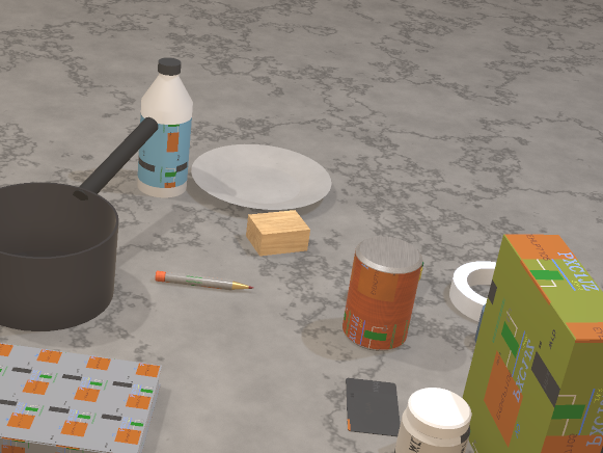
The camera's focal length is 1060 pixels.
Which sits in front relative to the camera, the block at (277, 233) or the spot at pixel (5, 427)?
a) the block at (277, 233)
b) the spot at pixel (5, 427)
b
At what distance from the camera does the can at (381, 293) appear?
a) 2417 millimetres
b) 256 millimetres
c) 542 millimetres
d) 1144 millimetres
d
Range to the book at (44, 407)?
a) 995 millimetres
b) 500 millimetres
a
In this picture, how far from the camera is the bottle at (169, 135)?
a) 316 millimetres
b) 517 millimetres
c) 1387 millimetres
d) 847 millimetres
c
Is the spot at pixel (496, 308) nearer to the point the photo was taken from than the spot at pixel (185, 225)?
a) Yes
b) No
a
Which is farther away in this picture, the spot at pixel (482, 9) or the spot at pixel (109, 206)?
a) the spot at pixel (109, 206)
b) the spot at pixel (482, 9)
b
